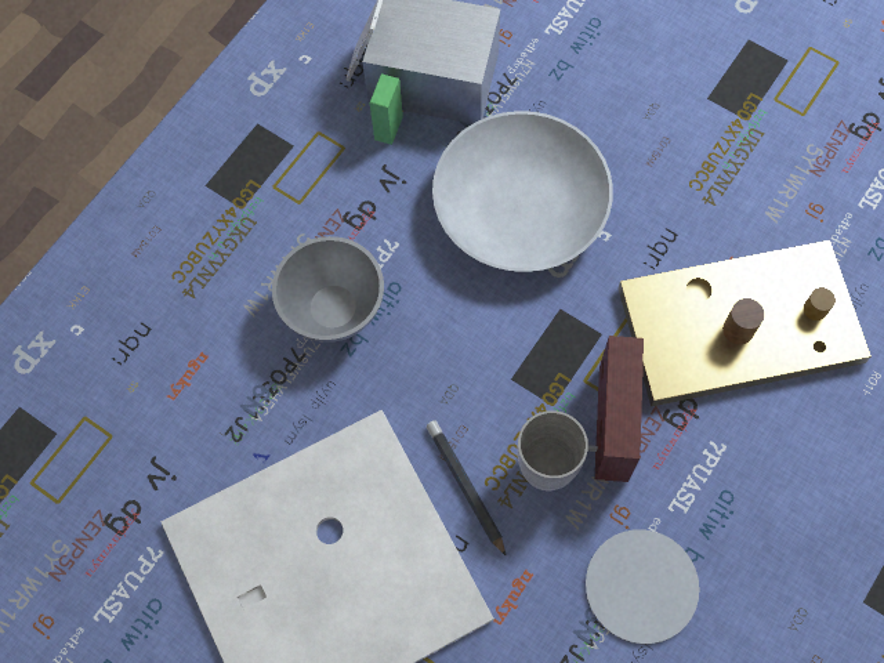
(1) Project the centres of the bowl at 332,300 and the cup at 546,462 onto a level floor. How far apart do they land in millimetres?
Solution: 234
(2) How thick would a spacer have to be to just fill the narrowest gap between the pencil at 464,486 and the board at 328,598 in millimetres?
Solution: 26
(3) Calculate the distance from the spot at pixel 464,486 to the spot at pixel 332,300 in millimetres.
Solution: 205
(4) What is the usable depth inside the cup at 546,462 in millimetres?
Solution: 70
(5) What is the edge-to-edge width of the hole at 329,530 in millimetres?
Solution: 22
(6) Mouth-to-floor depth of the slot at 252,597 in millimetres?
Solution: 5
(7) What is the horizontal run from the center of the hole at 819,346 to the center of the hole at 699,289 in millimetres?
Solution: 112
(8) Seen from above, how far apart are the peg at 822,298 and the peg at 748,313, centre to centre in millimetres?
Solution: 70
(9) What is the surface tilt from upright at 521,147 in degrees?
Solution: 56
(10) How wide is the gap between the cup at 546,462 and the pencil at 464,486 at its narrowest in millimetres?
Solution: 40
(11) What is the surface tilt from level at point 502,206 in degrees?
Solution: 0
